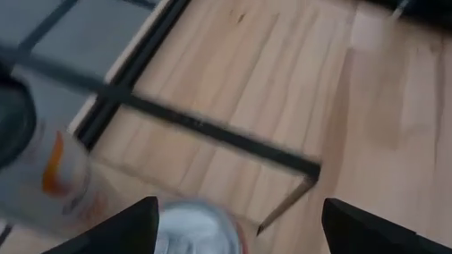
Aligning the TCP with the white can requires a shift to the left.
In the gripper's forward direction, the gap from the tips to the white can measures 0.6 cm.
The gripper's vertical error to the white can, expressed in its own frame, is 1.4 cm up.
